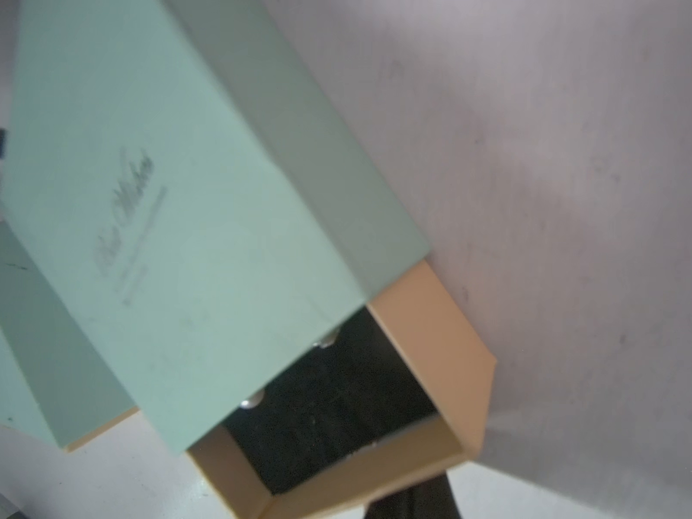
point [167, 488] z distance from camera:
18.6 cm
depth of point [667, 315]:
5.5 cm
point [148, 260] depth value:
8.6 cm
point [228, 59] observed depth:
6.7 cm
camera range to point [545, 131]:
5.8 cm
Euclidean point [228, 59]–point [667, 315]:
10.8 cm
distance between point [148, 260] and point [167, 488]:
17.1 cm
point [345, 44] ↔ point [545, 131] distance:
5.2 cm
